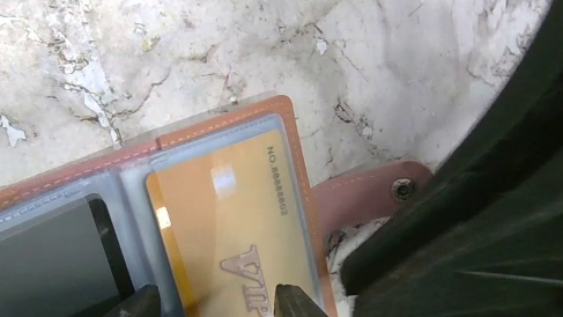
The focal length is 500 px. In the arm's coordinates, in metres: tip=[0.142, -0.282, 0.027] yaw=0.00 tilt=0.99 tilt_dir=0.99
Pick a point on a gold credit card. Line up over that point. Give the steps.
Gold credit card: pixel (223, 197)
Where the gripper would land: (193, 289)
Gap right in the image ≈ 0.012 m
Gap up in the image ≈ 0.029 m
Image right, in the arm's axes = (cos(yaw), sin(yaw)) = (cos(0.00), sin(0.00)) = (1.000, 0.000)
Image up, in the arm's axes = (-sin(yaw), cos(yaw)) = (0.000, 1.000)
Move = gap right × image right + gap up × image up = 0.012 × (1.000, 0.000) + 0.029 × (0.000, 1.000) = (0.012, 0.029) m
New position = tip + move = (0.142, -0.282) + (0.012, 0.029) = (0.154, -0.253) m
Distance to move = √(0.012² + 0.029²) = 0.031 m
Already lined up (within 0.02 m)? 0.031 ≥ 0.02, so no
